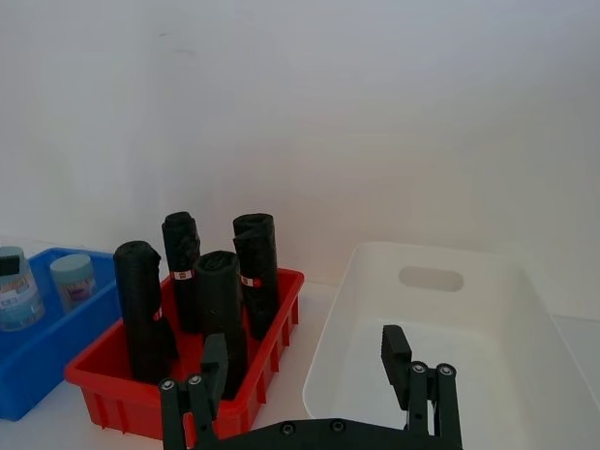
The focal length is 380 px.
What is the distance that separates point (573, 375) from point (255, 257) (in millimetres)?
308

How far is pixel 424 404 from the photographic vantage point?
126 mm

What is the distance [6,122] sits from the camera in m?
0.67

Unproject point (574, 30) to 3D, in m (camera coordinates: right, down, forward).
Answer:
(0.300, -0.213, 0.416)

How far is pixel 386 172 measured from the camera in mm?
529

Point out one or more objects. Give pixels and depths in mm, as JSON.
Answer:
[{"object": "blue box", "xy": [26, 369], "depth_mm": 376}, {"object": "white box", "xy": [442, 320], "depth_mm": 497}]

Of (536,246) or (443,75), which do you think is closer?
(443,75)

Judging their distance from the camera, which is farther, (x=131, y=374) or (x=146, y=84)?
(x=146, y=84)

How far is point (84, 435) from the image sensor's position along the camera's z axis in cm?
36.5

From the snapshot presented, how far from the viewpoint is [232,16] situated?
1.664 feet

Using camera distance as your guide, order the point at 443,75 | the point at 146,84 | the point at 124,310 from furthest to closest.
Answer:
the point at 146,84 → the point at 443,75 → the point at 124,310

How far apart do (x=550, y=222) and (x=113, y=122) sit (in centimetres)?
66.3

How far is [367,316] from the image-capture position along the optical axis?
20.20 inches

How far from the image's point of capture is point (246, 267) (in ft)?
1.46

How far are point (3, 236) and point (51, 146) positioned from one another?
26.7cm

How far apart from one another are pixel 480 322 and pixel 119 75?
24.65 inches

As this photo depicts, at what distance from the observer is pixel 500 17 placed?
0.43m

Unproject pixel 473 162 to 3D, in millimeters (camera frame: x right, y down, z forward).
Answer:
(225, -82, 493)
